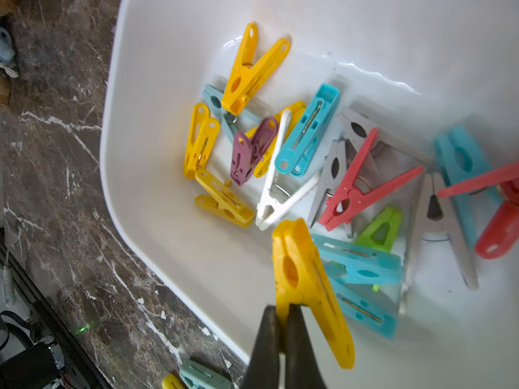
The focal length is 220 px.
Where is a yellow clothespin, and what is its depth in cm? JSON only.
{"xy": [301, 281], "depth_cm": 8.1}
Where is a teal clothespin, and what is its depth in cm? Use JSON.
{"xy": [198, 376], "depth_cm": 21.2}
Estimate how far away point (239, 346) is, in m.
0.110
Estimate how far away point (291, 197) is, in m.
0.143
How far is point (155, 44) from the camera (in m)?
0.134
